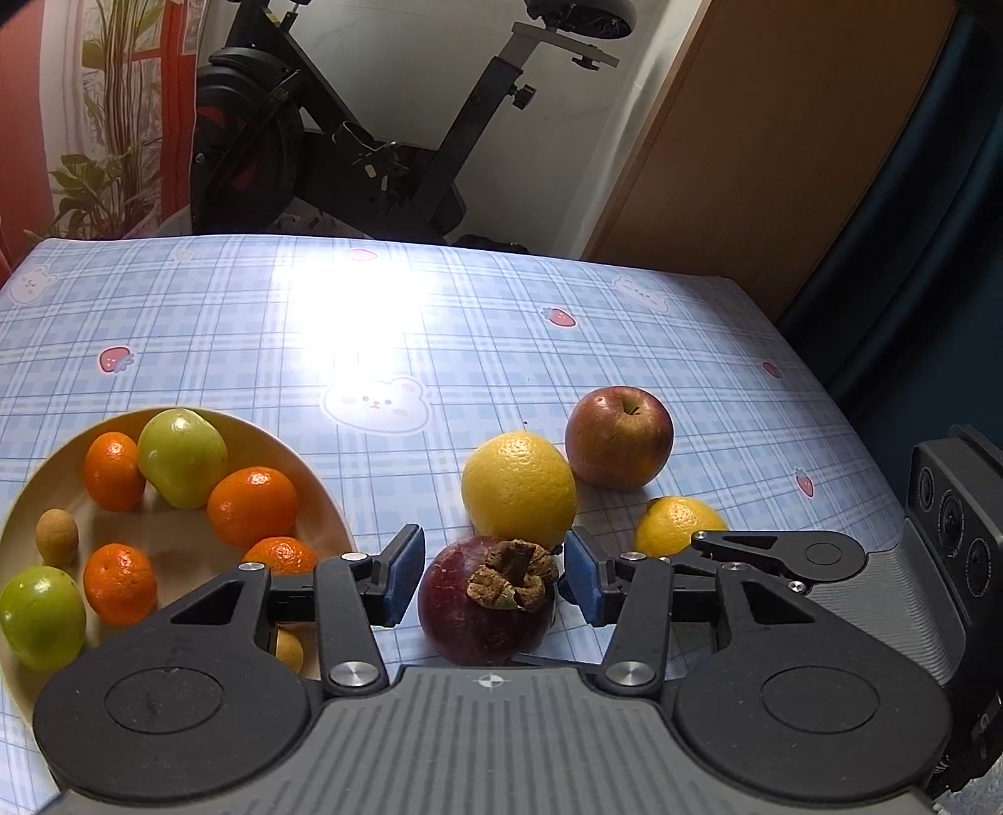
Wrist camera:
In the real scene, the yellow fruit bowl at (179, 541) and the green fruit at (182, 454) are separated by 4.8 cm, point to point.
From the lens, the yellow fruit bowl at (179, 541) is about 17.8 cm away.
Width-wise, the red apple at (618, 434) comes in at 6.3 cm.
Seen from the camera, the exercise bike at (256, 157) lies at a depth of 86.3 cm.
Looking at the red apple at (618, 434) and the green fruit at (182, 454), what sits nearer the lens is the green fruit.
